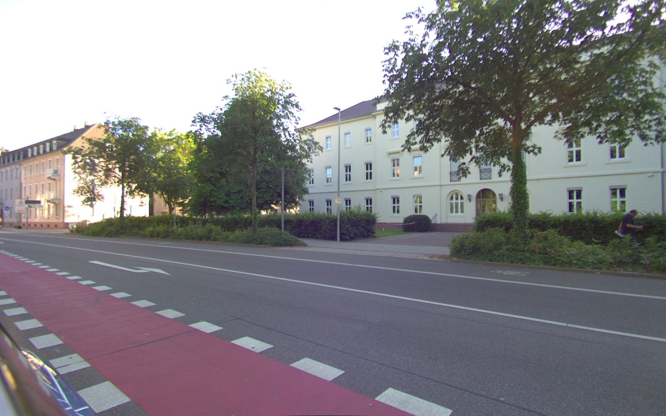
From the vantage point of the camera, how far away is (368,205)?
4912 centimetres

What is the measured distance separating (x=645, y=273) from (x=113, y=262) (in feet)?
50.8

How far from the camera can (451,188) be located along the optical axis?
33.7 m

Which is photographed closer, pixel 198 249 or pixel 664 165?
pixel 198 249

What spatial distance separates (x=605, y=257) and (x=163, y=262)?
1339 centimetres

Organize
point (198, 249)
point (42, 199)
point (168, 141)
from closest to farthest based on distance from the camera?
point (198, 249)
point (168, 141)
point (42, 199)

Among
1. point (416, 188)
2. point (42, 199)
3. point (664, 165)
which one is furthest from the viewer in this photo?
point (42, 199)

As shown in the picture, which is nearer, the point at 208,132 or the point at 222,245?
the point at 222,245

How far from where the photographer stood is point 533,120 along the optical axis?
13.7 metres

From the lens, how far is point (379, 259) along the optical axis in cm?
1278

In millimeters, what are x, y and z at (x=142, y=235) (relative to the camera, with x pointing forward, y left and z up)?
(27340, 14650, -2198)

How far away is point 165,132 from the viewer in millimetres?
47772

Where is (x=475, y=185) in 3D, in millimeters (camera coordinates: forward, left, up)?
(32137, -13724, 1955)

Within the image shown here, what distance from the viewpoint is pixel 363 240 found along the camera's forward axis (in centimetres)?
2357

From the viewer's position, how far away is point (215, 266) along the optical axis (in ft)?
34.2

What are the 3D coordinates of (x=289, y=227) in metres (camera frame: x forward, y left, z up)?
(25.38, 2.80, -1.47)

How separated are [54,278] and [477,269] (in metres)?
11.2

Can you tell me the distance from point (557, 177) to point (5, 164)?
91.4 meters

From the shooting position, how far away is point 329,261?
11.9m

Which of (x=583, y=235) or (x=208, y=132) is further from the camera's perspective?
(x=208, y=132)

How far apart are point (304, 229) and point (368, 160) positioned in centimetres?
1863

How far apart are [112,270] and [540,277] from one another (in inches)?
451

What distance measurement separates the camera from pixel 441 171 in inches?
1352
